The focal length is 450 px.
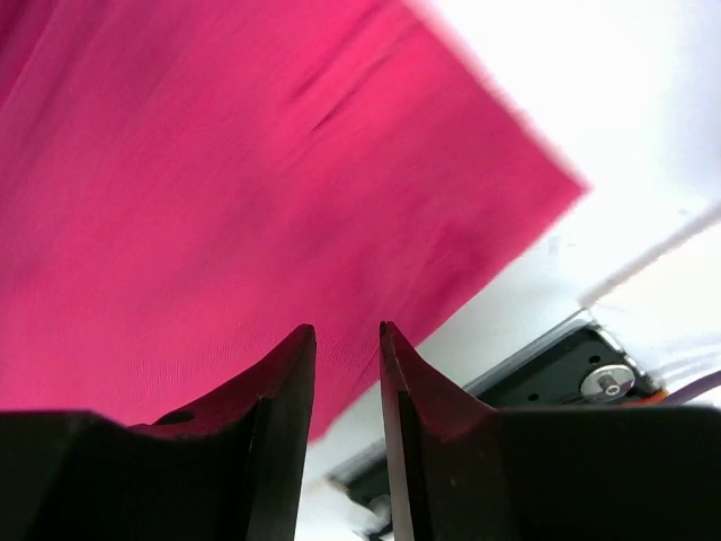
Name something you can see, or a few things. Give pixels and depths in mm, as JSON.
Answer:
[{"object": "trousers", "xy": [204, 203], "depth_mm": 179}]

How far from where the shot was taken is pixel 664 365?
0.841 ft

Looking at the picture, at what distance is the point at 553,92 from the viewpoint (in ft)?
0.56

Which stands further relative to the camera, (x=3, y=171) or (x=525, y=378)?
(x=525, y=378)

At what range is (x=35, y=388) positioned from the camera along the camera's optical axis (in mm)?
228

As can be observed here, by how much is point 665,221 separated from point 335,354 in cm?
17.2

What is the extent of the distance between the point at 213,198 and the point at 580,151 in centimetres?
15.3

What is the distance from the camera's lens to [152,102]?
0.538ft

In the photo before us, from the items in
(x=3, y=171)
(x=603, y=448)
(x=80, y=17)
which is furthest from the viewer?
(x=3, y=171)

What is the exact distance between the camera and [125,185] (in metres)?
0.17

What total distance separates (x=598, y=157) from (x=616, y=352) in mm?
122

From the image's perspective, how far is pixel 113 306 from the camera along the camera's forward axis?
0.20 meters

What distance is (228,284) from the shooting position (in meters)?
0.20

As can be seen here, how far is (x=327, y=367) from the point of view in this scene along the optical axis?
0.24m

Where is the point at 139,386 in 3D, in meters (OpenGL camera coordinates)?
(-0.118, -0.059, -0.233)

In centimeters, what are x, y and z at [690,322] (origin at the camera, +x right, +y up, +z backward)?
(17.6, -2.6, -23.6)

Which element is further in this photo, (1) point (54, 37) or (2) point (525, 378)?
(2) point (525, 378)

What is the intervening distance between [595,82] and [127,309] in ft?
0.72
